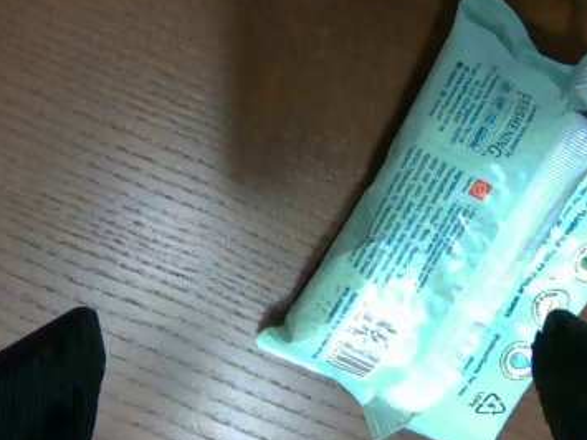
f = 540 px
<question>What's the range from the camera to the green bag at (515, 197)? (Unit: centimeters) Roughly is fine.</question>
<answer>15 centimeters</answer>
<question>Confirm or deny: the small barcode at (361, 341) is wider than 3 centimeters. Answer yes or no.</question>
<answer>no</answer>
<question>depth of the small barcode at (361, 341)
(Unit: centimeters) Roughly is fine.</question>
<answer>16 centimeters</answer>
